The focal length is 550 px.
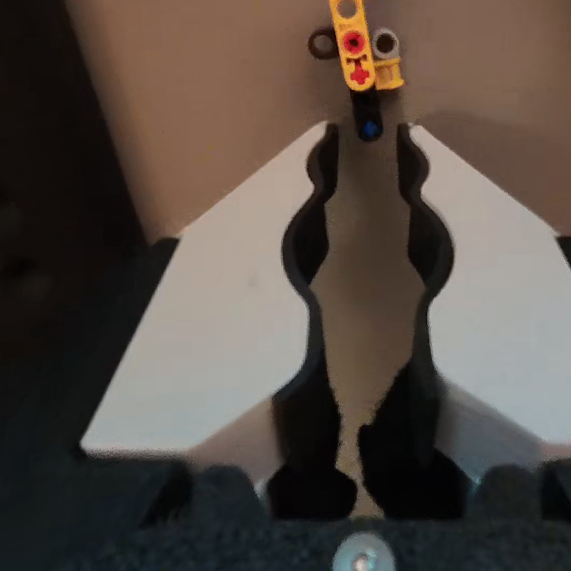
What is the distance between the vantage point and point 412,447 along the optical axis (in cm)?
21.4

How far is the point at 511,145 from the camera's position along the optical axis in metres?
0.156

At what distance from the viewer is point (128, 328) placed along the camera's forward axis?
0.280 ft

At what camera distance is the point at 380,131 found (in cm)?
14.5

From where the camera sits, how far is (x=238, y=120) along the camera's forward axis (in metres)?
0.161

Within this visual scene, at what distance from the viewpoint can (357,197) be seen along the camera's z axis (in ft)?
0.556

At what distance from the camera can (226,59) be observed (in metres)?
0.151

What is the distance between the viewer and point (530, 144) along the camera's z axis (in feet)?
0.507
